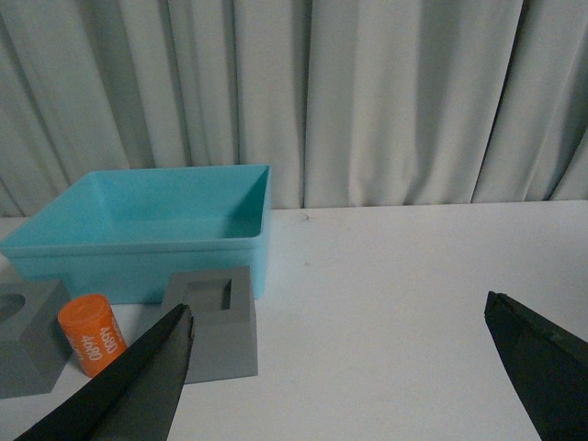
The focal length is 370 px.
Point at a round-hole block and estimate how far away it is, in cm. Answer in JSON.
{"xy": [23, 334], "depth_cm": 34.3}
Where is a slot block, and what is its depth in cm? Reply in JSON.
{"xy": [216, 322], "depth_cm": 34.9}
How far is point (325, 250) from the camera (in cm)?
59.1
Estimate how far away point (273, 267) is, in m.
0.554
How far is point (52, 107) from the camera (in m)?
0.581
